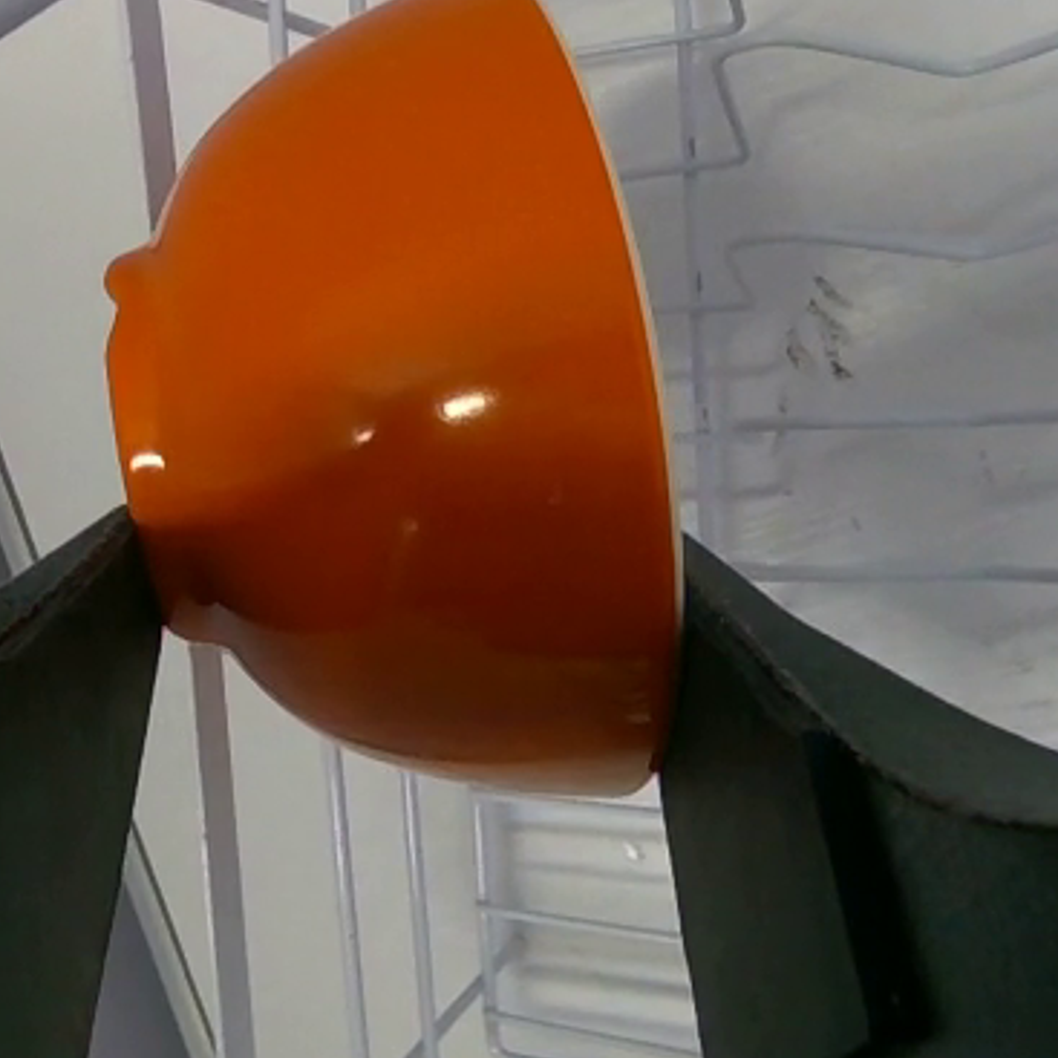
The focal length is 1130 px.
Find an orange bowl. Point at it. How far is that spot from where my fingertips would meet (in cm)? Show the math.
Where the fingertips would meet: at (412, 545), depth ≈ 14.9 cm
Orange bowl: at (387, 376), depth ≈ 11.0 cm
Ahead = object depth - fingertip depth = 11.0 - 14.9 = -3.9 cm
Right of the fingertips ≈ -0.1 cm
Down from the fingertips ≈ -2.1 cm
Straight-line distance = √(ahead² + right² + down²) = √((-3.9)² + (-0.1)² + (-2.1)²) = 4.4 cm
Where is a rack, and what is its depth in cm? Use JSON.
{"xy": [580, 993], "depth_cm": 30.7}
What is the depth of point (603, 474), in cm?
10.8
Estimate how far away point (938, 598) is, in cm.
26.4
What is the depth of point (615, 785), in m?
0.13
